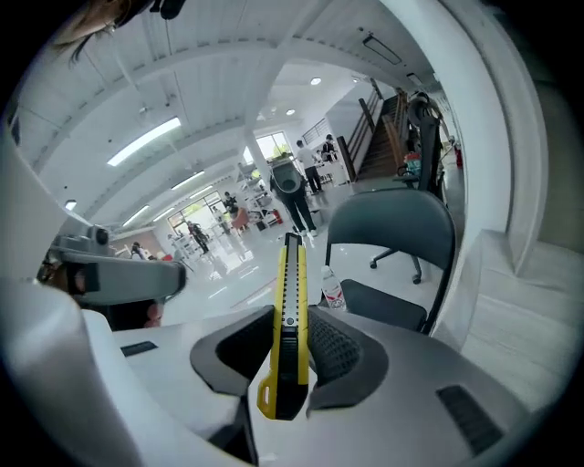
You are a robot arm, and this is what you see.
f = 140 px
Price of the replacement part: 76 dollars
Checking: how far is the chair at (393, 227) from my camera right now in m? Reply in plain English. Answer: 0.35 m from the camera.
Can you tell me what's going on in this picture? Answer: A gripper holds a yellow and black utility knife in a bright indoor space, with a dark chair, a staircase and several people in the background.
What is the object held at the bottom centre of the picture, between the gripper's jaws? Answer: It is a yellow and black utility knife.
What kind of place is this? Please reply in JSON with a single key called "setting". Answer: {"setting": "a large, bright indoor workspace"}
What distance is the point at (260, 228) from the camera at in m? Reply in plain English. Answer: It's 3.82 m away.
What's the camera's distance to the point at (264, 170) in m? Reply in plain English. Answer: Its depth is about 3.34 m.
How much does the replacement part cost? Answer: The replacement part costs 76 dollars.
